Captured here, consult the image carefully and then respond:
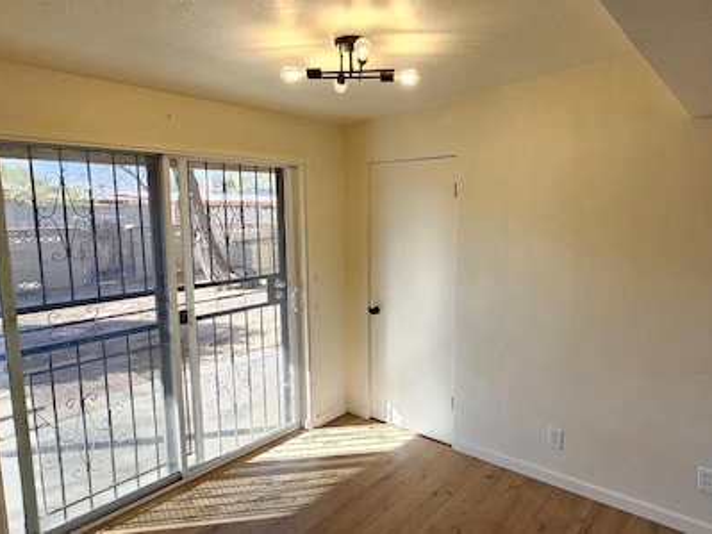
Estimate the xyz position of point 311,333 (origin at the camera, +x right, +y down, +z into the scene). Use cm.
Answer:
(-31, 48, 346)

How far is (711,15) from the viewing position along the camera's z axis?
3.35 feet

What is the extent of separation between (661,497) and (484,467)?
97 centimetres

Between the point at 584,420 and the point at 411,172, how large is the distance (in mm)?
1834

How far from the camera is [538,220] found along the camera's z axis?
2.52 meters

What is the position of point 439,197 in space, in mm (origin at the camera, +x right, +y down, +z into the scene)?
(554, -450, 3018)

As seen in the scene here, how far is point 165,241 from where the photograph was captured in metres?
2.69

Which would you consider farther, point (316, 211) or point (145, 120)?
point (316, 211)

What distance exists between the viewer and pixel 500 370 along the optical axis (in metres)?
2.79

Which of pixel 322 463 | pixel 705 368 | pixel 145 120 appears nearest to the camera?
pixel 705 368

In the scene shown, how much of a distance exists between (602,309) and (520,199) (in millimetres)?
738

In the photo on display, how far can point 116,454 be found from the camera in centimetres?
269

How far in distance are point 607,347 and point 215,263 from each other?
7.50 ft

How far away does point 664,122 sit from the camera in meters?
2.03

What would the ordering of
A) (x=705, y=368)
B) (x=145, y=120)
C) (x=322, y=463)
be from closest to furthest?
(x=705, y=368) → (x=145, y=120) → (x=322, y=463)

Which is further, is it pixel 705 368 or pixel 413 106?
pixel 413 106

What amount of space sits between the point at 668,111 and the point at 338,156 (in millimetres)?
2164

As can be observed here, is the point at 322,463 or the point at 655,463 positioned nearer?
the point at 655,463

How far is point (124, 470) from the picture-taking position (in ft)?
8.91

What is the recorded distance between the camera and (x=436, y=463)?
2972 mm

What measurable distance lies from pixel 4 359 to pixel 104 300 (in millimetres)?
471

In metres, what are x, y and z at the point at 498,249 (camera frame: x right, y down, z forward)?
(0.85, -0.10, 2.72)

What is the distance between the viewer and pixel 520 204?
2.59 metres
